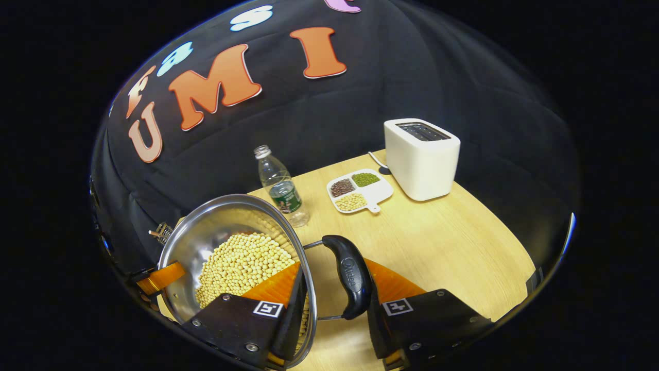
By what amount is the surface at [331, 256] deeper than the surface at [394, 300]? Answer: 21.3 cm
If I'm looking through this camera, how far away is the surface at [219, 215]? Answer: 20.0 cm
If I'm looking through this camera, how far away is the surface at [370, 242]? Answer: 29.0 cm
Estimate the distance from the camera to the surface at [417, 142]. Answer: 25.9 cm
